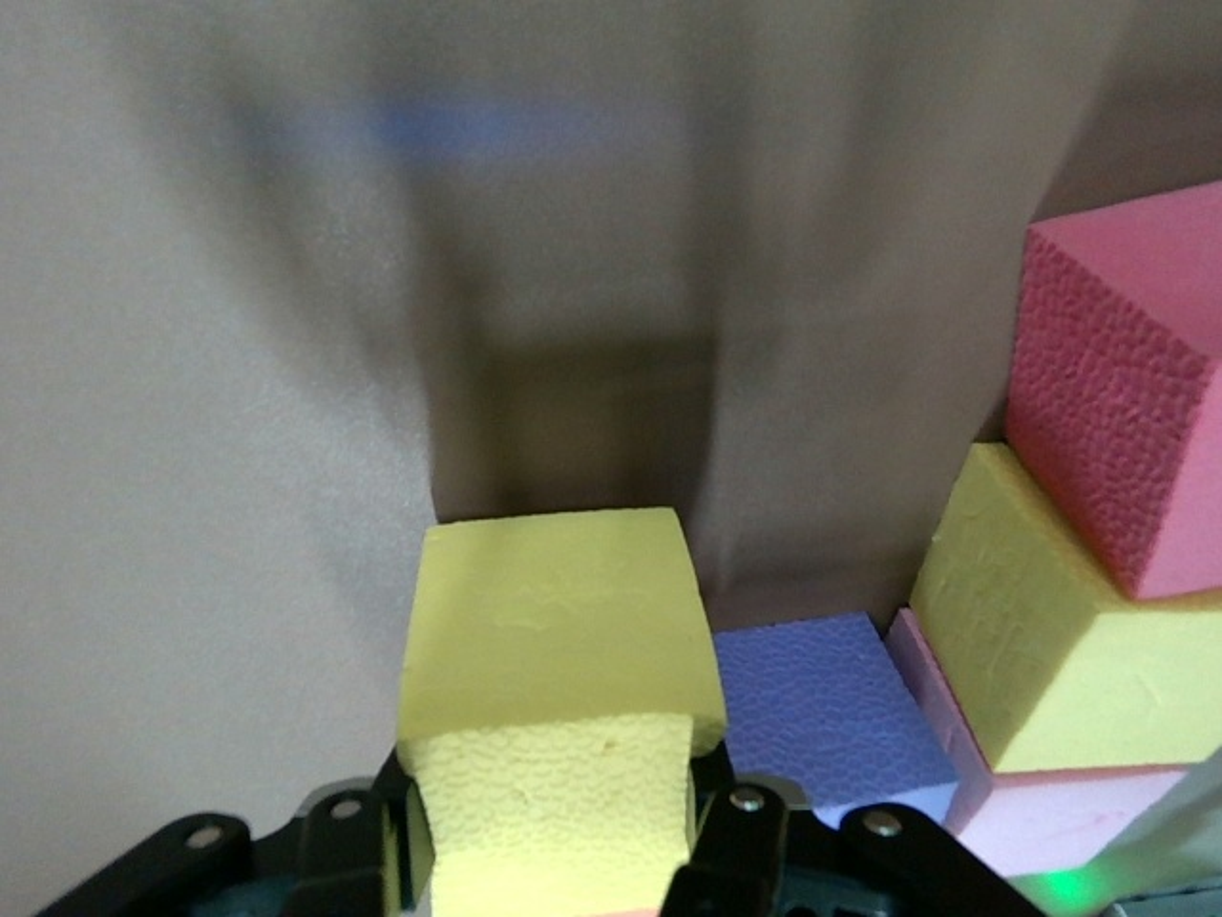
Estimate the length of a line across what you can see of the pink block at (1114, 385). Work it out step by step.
Real size: about 7.9 cm
Opposite edges: (1114, 207), (1114, 575)
Size in the image = 575 - 207 = 368 px
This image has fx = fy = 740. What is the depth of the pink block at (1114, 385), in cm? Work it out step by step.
Distance = focal length * real size / size in the image = 740 * 7.9 / 368 = 15.9 cm
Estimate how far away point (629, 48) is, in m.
0.125
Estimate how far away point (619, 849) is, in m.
0.134
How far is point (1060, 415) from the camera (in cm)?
16.6
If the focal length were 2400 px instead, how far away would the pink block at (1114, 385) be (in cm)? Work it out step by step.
Distance = focal length * real size / size in the image = 2400 * 7.9 / 368 = 51.5 cm
